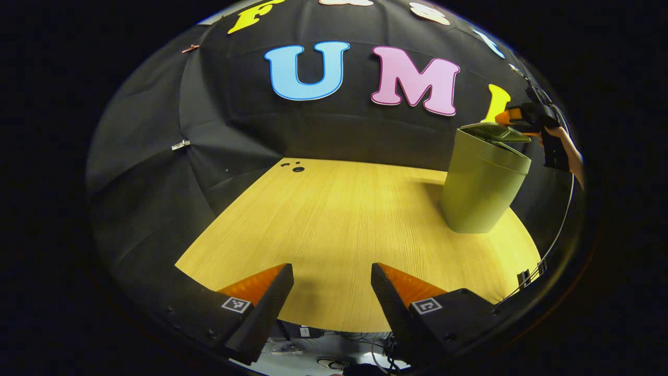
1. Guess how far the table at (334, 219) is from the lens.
454 millimetres.
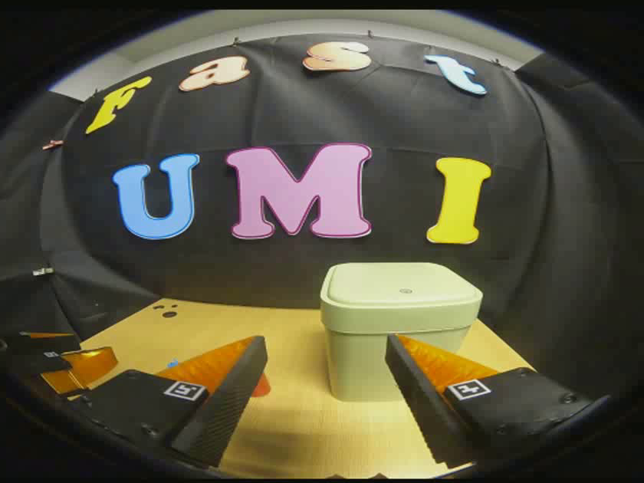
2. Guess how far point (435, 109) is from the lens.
510 millimetres.
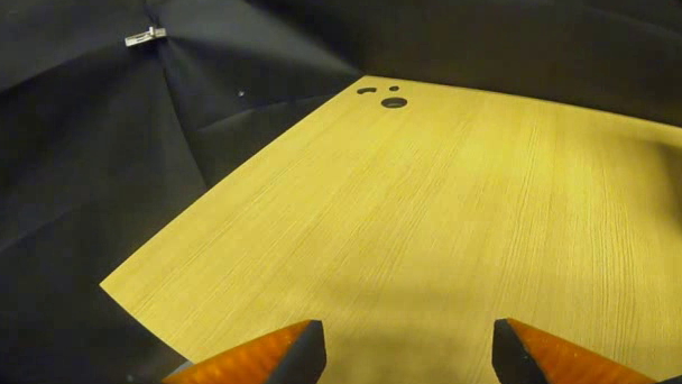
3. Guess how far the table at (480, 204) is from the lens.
441 millimetres.
